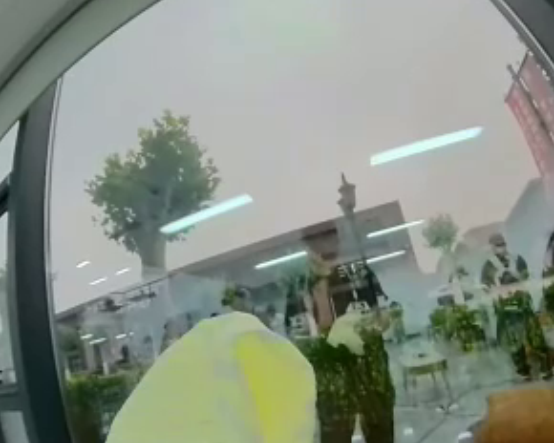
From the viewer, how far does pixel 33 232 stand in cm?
85.4

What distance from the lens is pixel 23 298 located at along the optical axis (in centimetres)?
72.8

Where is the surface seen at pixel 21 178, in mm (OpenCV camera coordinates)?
(-925, -214, 882)

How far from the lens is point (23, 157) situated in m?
0.916

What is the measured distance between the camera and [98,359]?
0.766 metres

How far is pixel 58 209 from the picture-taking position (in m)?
0.949

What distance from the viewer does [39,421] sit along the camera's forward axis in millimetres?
584

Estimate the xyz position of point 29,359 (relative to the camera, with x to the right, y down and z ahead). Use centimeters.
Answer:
(-78.1, 38.1, 65.5)

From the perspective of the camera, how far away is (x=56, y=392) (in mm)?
677

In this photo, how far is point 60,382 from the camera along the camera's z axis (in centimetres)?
70.4

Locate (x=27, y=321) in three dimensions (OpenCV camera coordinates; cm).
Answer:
(-80.2, 27.1, 70.7)

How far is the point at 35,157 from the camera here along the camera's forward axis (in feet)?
3.161
